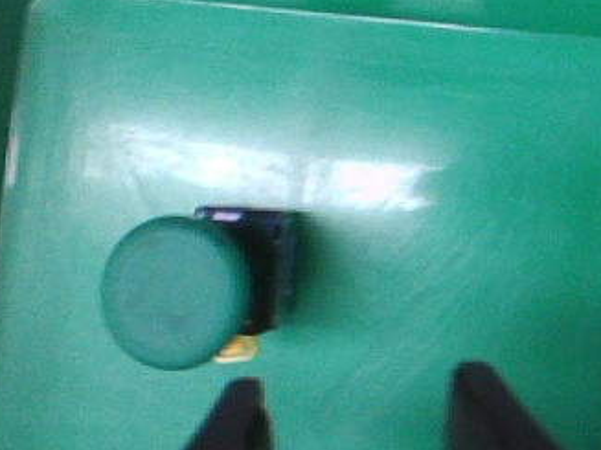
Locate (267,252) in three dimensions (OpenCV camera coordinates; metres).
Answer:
(-0.010, 0.008, 0.266)

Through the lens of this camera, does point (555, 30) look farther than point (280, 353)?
No

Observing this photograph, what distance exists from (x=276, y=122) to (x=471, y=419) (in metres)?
0.21

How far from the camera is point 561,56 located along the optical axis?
28.0 centimetres

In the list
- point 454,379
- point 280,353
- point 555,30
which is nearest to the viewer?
point 454,379

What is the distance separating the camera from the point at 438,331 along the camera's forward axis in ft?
0.95

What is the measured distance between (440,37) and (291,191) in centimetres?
7.0

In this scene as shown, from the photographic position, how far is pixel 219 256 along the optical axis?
0.724ft

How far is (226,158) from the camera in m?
0.30

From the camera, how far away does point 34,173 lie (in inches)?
12.34

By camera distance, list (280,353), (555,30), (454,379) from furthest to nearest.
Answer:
(280,353)
(555,30)
(454,379)

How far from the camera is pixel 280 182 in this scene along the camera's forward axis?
29.9 cm

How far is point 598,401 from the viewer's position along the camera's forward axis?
0.914ft

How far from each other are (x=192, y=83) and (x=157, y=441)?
0.12m

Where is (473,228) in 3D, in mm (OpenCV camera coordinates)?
(55, 1, 286)

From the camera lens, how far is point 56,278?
31.3 centimetres

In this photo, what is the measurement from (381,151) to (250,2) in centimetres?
6.5

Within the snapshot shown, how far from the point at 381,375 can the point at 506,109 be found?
9.4cm

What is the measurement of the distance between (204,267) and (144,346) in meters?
0.03

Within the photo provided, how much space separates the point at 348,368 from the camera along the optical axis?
0.29 metres

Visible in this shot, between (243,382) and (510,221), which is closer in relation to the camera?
(243,382)

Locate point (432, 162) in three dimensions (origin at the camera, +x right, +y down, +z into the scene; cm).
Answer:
(4.3, -2.0, 28.9)

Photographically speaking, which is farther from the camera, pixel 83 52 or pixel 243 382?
pixel 83 52
